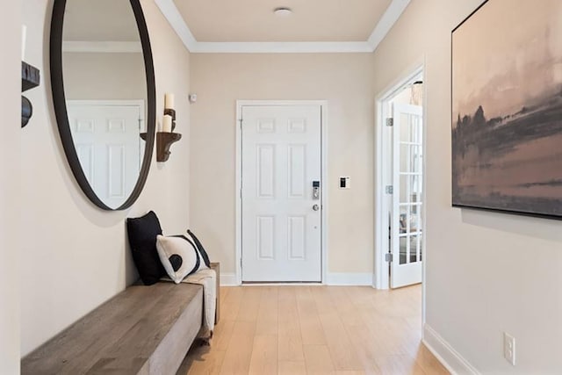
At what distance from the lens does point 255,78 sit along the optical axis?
4070 mm

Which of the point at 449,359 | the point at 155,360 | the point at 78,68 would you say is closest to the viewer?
the point at 155,360

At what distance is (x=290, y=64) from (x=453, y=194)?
2.48 meters

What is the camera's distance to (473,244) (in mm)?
2004

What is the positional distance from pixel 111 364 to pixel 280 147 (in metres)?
3.00

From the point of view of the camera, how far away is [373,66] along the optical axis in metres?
4.04

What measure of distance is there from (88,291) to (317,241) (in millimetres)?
2591

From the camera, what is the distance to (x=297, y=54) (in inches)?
160

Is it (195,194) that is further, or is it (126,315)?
(195,194)

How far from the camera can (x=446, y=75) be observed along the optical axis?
229 cm

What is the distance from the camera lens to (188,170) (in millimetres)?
4000

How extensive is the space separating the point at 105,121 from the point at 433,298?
2209 millimetres

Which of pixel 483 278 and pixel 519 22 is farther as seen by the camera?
pixel 483 278

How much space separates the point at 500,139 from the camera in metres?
1.69

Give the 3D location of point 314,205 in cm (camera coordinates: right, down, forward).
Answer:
(36, 19, 408)

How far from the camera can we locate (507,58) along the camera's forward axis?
1.65 m

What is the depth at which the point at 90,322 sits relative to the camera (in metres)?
1.72

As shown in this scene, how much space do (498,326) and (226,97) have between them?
3197 mm

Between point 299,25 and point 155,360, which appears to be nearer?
point 155,360

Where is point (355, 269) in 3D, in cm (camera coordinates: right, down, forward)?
(78, 86, 410)

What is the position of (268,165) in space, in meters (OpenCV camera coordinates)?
(-0.13, -0.23, 4.08)

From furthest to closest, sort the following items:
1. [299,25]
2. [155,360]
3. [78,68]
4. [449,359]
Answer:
[299,25], [449,359], [78,68], [155,360]

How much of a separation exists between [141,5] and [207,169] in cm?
180
